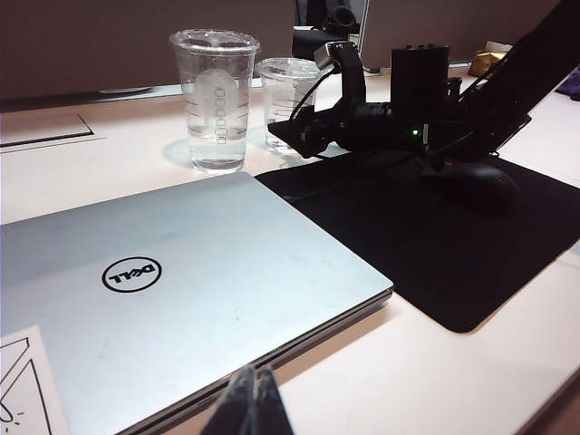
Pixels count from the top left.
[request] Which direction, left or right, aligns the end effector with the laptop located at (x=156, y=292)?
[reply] left
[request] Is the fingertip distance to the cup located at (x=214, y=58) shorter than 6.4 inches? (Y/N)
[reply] N
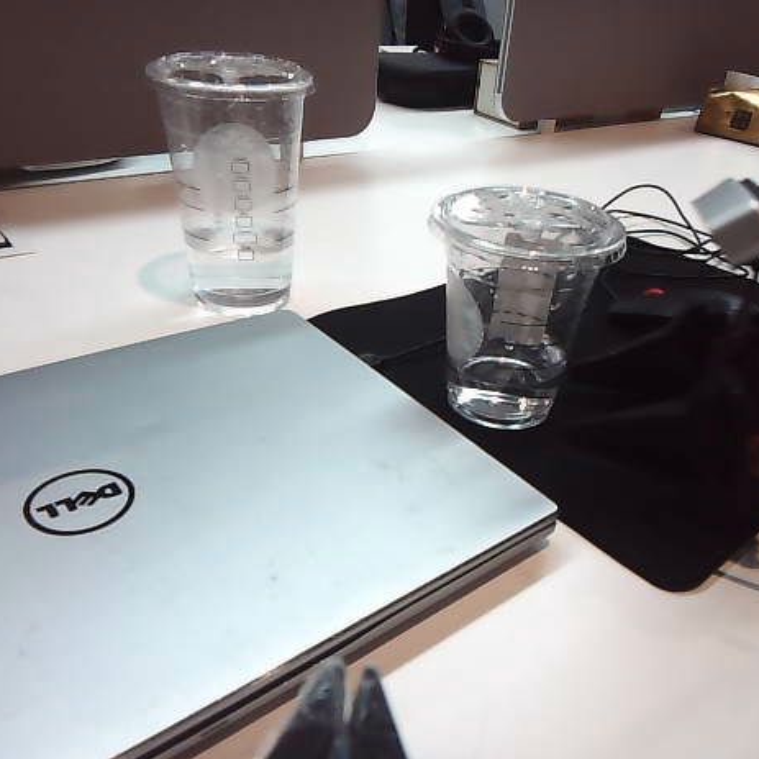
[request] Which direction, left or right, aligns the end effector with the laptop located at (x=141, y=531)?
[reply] left
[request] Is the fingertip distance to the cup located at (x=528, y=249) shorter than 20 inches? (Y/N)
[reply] Y
